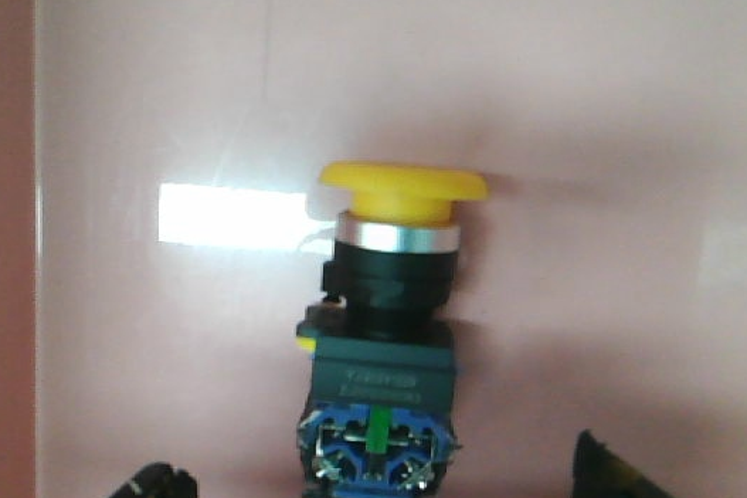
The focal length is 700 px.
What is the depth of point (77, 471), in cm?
19.1
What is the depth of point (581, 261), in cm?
18.3
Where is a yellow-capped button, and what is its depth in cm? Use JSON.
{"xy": [393, 193], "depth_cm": 14.6}
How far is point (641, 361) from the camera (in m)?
0.187
